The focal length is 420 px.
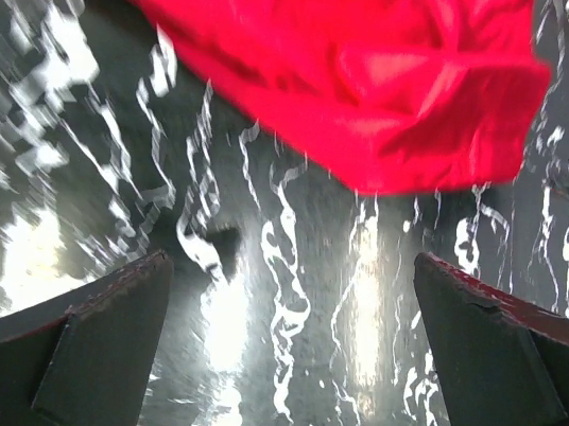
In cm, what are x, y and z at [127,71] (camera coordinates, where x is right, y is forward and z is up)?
(-9.4, 25.0, 8.5)

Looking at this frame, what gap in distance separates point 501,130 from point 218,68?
226 millimetres

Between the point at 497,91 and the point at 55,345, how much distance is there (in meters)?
0.333

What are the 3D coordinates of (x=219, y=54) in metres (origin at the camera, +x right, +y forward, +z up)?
(-0.040, 0.255, 0.098)

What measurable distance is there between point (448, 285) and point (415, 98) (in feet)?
0.650

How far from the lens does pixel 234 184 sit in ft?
0.892

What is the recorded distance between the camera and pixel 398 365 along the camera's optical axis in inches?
12.40

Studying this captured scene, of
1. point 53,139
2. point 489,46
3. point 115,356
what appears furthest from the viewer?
point 489,46

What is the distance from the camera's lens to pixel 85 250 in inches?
9.53

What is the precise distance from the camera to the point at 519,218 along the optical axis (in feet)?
1.177

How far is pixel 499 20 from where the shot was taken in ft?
1.146

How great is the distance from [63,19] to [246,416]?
0.268 meters

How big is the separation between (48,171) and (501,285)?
1.155 ft

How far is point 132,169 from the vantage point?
0.251m

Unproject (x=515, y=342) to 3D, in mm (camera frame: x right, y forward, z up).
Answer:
(47, 82, -26)

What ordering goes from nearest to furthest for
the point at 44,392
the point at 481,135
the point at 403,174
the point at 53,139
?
the point at 44,392
the point at 53,139
the point at 403,174
the point at 481,135

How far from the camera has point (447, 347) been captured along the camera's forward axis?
118 millimetres

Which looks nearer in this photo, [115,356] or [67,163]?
[115,356]

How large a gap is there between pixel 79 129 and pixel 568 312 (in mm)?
436

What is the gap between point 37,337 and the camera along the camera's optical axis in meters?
0.073

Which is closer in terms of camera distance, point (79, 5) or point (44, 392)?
point (44, 392)

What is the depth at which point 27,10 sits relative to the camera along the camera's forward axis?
0.232 metres
